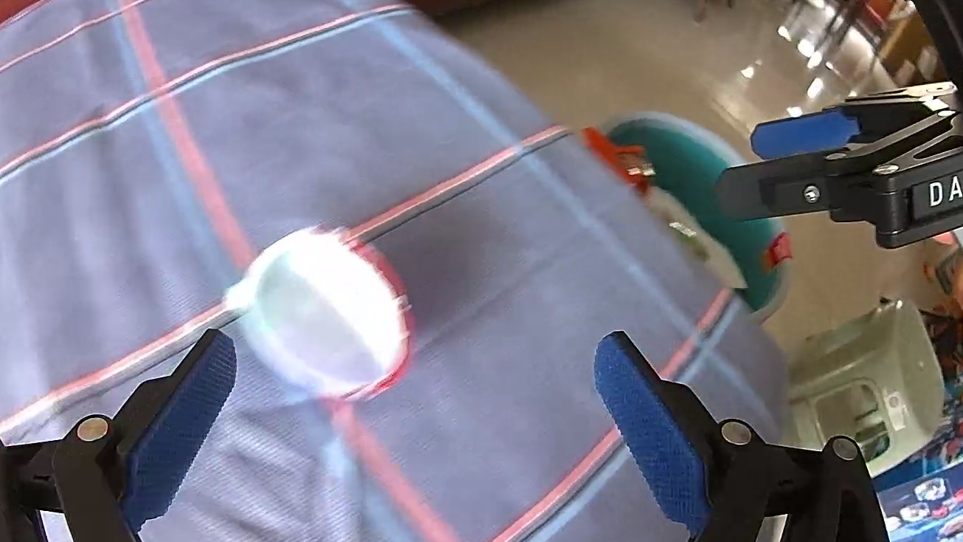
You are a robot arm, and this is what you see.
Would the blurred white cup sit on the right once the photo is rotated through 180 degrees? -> yes
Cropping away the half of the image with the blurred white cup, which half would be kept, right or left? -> right
